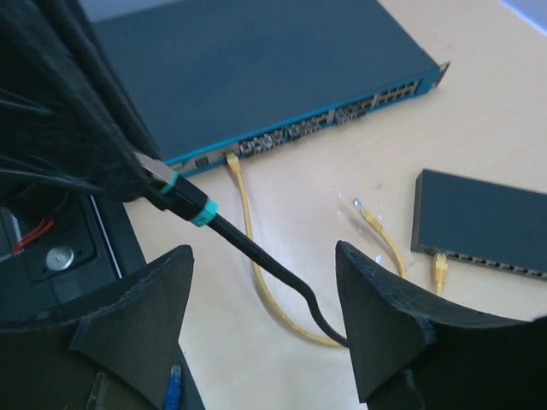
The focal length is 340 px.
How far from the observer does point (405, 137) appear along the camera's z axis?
451 millimetres

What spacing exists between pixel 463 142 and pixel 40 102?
0.479 metres

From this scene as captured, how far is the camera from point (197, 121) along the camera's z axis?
40.9cm

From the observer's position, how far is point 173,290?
4.72 inches

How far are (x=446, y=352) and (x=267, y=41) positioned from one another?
49.1 cm

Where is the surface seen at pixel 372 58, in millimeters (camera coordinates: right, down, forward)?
(132, -203, 456)

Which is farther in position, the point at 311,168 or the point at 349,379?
the point at 311,168

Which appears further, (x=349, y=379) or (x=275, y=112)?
(x=275, y=112)

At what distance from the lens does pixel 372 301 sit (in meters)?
0.093

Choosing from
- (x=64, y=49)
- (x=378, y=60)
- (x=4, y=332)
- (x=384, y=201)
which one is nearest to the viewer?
(x=4, y=332)

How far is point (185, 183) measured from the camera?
13.0cm

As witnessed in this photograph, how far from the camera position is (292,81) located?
43.7 centimetres

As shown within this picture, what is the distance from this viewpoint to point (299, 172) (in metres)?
0.426

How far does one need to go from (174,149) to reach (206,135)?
4.0cm

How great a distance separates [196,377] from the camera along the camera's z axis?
32.5cm

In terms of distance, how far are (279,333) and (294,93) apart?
287 mm

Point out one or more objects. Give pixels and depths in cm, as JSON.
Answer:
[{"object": "big switch", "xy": [257, 77], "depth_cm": 44.0}]

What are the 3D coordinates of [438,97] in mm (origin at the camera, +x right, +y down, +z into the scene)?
(235, -158, 482)
